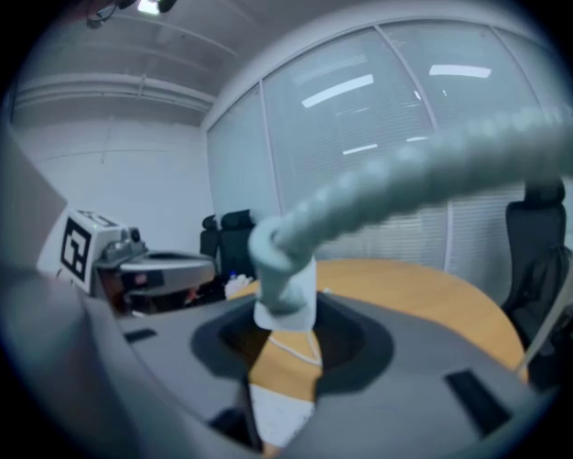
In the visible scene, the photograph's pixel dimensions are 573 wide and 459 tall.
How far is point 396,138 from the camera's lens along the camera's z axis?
511mm

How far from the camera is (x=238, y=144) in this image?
46.97 inches

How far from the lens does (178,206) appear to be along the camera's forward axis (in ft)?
4.868

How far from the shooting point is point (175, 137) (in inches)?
53.79

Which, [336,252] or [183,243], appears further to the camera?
[183,243]

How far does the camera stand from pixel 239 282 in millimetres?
1080

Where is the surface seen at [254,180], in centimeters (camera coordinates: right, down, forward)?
(-28.0, -43.6, 115.9)

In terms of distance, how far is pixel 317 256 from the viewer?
0.953 meters

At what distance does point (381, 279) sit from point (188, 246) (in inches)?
79.25

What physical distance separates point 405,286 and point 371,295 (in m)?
0.158

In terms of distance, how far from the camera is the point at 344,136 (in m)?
0.670

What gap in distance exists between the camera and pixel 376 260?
0.692 metres

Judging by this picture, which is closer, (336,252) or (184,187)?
(336,252)

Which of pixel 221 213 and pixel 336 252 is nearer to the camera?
pixel 336 252

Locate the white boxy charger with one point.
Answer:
(308, 295)

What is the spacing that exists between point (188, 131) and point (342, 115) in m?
2.085

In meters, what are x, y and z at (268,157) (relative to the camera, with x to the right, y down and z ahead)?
(-0.145, -0.576, 1.016)

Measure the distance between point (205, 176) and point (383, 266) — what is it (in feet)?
7.155
